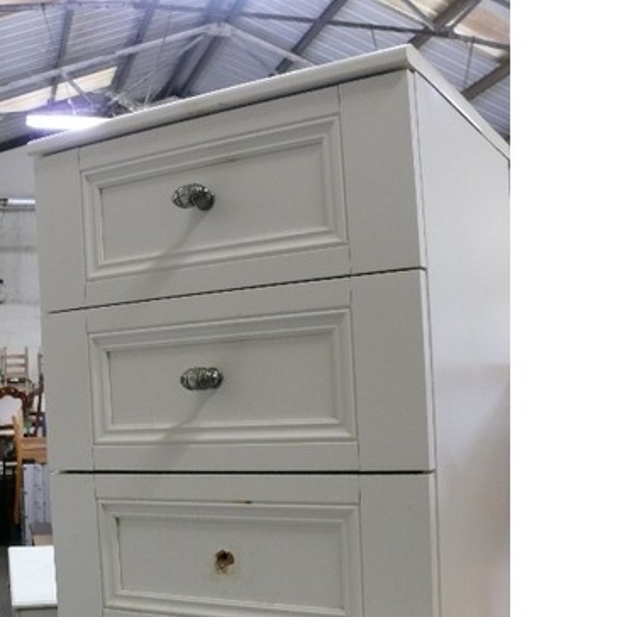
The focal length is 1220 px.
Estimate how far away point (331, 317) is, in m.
1.21
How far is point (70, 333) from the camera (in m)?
1.36
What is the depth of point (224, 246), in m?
1.26
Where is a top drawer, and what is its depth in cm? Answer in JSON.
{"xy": [246, 211], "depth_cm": 124.9}
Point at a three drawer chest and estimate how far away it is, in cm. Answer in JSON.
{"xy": [283, 399], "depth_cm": 123.7}
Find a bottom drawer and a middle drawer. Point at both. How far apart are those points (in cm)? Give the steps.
Bottom drawer: pixel (255, 561), depth ~ 125.6 cm
Middle drawer: pixel (248, 382), depth ~ 125.4 cm
Gap in the image plane ~ 18.5 cm
Depth gap = 125.6 - 125.4 = 0.2 cm
Straight-line distance = sqrt(gap in the image plane**2 + depth gap**2) = sqrt(18.5**2 + 0.2**2) = 18.5 cm
